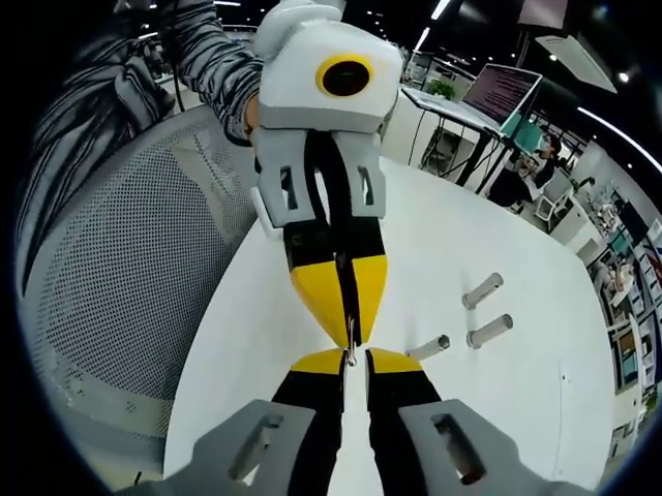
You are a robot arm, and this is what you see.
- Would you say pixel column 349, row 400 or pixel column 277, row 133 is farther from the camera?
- pixel column 349, row 400
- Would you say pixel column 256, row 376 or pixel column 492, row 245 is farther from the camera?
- pixel column 492, row 245
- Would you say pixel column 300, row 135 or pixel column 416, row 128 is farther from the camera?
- pixel column 416, row 128
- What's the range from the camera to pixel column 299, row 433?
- 43 mm
